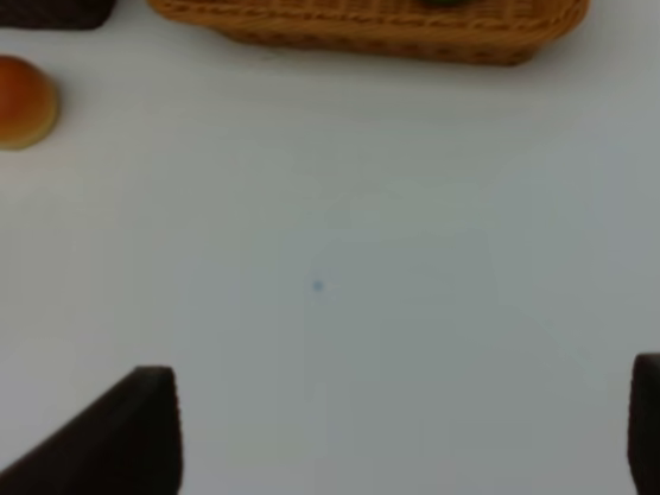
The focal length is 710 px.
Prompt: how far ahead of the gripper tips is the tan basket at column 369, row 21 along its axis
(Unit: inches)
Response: The tan basket at column 369, row 21 is 14.3 inches ahead.

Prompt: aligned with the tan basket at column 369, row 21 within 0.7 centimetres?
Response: no

